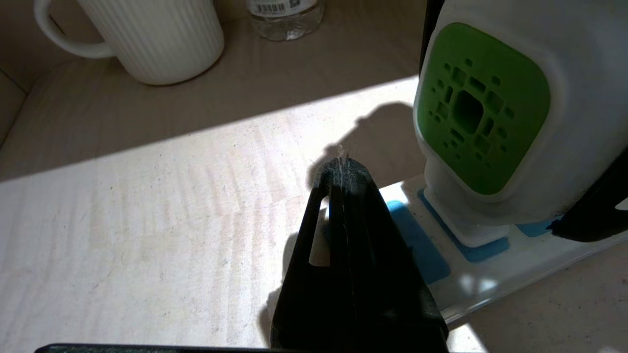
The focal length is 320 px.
The power strip @ (490, 274) further away than the white mug @ (151, 38)? Write 1 for yes and 0 for no. -> 0
How far does the surface at (491, 64) lie from the point of view of this shot, in cm? -> Maybe 7.1 centimeters.
What's the camera-distance offset of the surface at (65, 128) beyond the surface at (57, 241), in cm? -> Around 6.4 centimeters, I think.
How far is the power strip @ (490, 274) away from the white mug @ (151, 38), in cm? -> Estimated: 27.5 centimeters.
What's the straight distance from the surface at (57, 241) over to the surface at (73, 232), in cm? -> Best guess: 1.0 centimeters.
